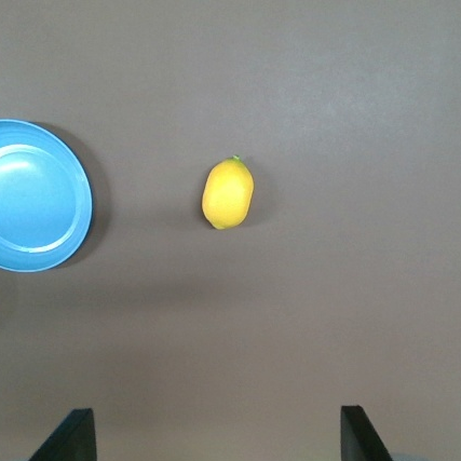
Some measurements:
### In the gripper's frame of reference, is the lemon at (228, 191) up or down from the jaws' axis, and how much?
Up by 10.3 cm.

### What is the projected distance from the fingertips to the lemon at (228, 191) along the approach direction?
Approx. 35.0 cm.

